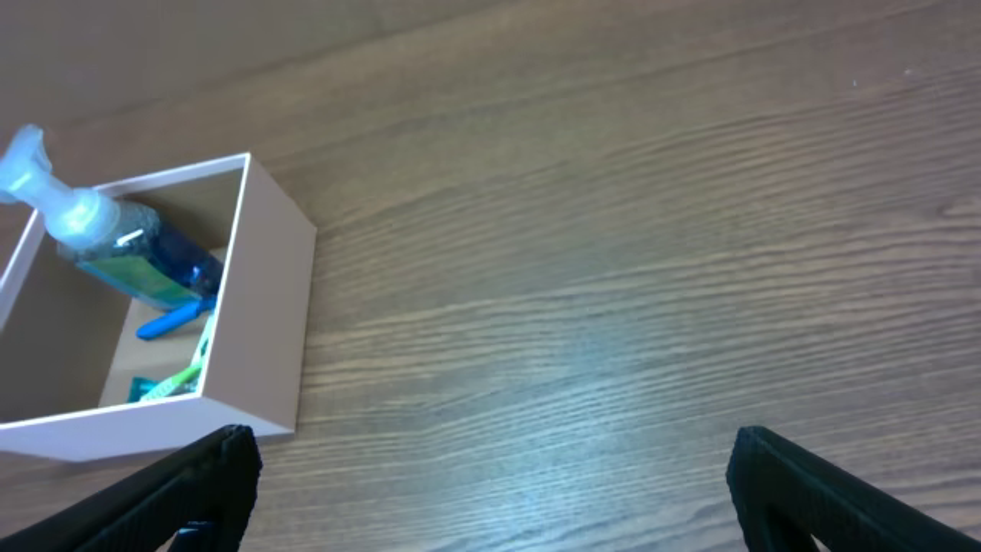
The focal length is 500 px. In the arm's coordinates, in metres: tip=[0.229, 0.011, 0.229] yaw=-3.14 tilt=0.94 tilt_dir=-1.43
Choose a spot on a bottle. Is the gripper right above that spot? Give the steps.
Bottle: at (120, 243)
Going straight down, the gripper lands at: (558, 517)
Offset right in the image ≈ -0.294 m
Offset up in the image ≈ 0.171 m
Image right, in the arm's axes = (cos(yaw), sin(yaw)) = (cos(-3.14), sin(-3.14)) = (-1.000, -0.002)
Image up, in the arm's axes = (-sin(yaw), cos(yaw)) = (0.002, -1.000)
Move = offset right × image right + offset up × image up = -0.294 × (-1.000, -0.002) + 0.171 × (0.002, -1.000) = (0.294, -0.170) m
Target = tip + move = (0.229, 0.011) + (0.294, -0.170) = (0.523, -0.159) m
Length of the move = √(0.294² + (-0.170)²) = 0.340 m
Lined up (within 0.02 m)? 0.340 ≥ 0.02, so no
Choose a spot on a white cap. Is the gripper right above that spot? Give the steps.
White cap: at (80, 212)
Going straight down, the gripper lands at: (558, 517)
Offset right in the image ≈ -0.304 m
Offset up in the image ≈ 0.180 m
Image right, in the arm's axes = (cos(yaw), sin(yaw)) = (cos(-3.14), sin(-3.14)) = (-1.000, -0.002)
Image up, in the arm's axes = (-sin(yaw), cos(yaw)) = (0.002, -1.000)
Move = offset right × image right + offset up × image up = -0.304 × (-1.000, -0.002) + 0.180 × (0.002, -1.000) = (0.304, -0.179) m
Target = tip + move = (0.229, 0.011) + (0.304, -0.179) = (0.533, -0.168) m
Length of the move = √(0.304² + (-0.179)²) = 0.353 m
Lined up (within 0.02 m)? 0.353 ≥ 0.02, so no
